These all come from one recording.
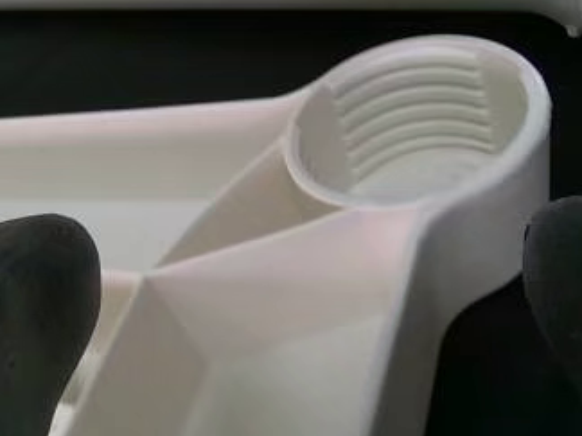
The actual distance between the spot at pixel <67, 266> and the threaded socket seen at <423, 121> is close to 0.112 metres.
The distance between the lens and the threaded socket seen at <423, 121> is 0.183 metres.
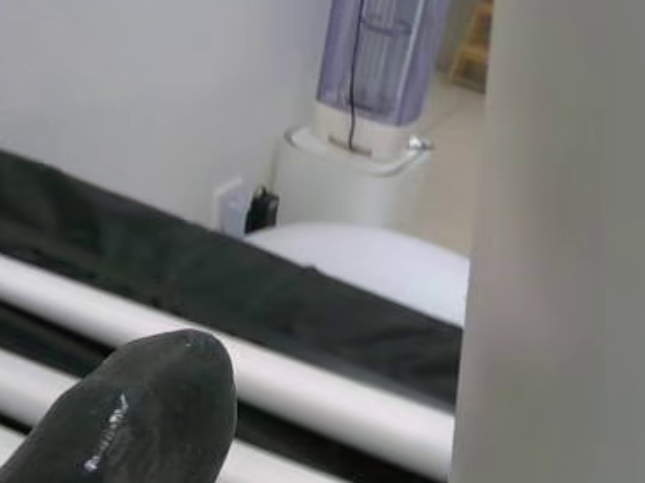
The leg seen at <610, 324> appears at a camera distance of 0.059 metres.
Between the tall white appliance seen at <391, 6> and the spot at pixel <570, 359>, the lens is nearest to the spot at pixel <570, 359>.
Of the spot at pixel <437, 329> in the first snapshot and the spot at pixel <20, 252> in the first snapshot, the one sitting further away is the spot at pixel <437, 329> in the first snapshot.
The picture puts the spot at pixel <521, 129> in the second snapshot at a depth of 0.060 metres.
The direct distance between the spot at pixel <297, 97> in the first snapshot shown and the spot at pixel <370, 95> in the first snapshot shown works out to 0.018 metres.
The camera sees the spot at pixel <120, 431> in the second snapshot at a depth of 0.070 metres.
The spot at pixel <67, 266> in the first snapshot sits 0.094 metres from the camera.
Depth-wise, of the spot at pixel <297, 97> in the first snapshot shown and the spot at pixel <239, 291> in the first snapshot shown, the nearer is the spot at pixel <239, 291> in the first snapshot shown.
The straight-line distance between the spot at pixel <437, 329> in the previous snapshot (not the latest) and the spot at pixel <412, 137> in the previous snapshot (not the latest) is 0.052 metres.
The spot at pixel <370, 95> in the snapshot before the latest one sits 0.181 metres from the camera.
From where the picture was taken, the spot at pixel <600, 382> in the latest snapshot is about 0.061 metres away.
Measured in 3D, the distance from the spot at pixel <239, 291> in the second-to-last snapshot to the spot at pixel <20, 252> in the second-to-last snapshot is 0.075 metres.
